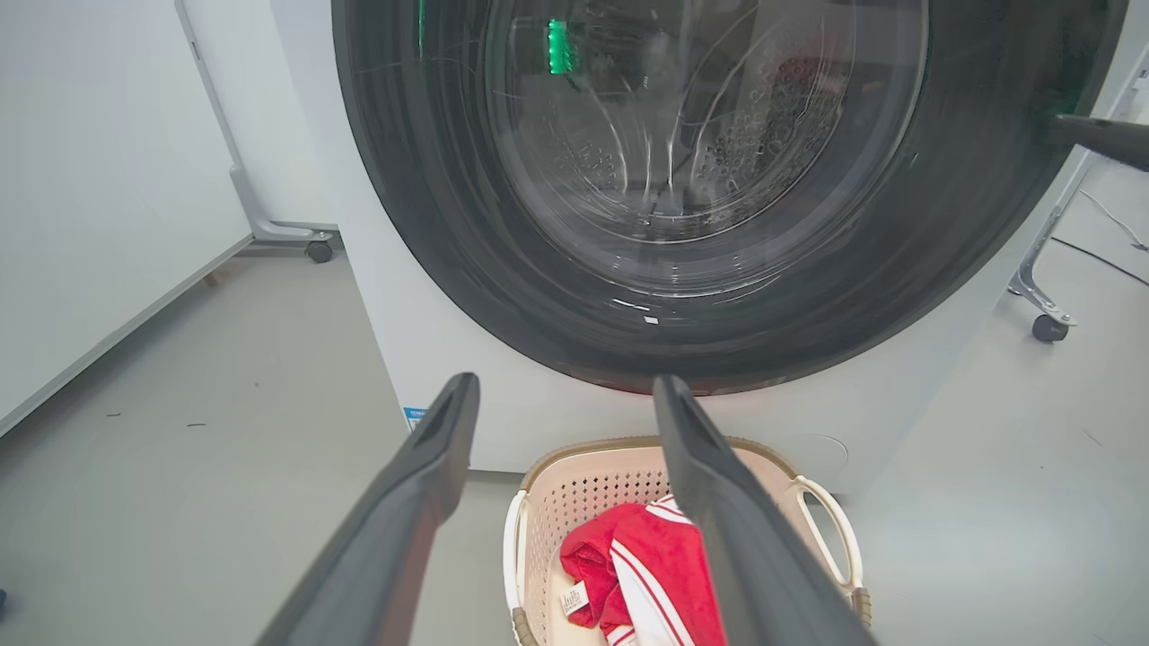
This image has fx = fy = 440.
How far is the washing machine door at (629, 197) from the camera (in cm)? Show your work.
Physical size ≈ 45.4 cm
Opposite edges: (379, 197), (1039, 197)
Size in the image = 1039 - 379 = 660 px
Distance from the camera = focal length · physical size / size in the image = 440 · 45.4 / 660 = 30.3 cm
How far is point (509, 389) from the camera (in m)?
0.477
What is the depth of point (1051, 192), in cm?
30.8
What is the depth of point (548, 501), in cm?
45.8
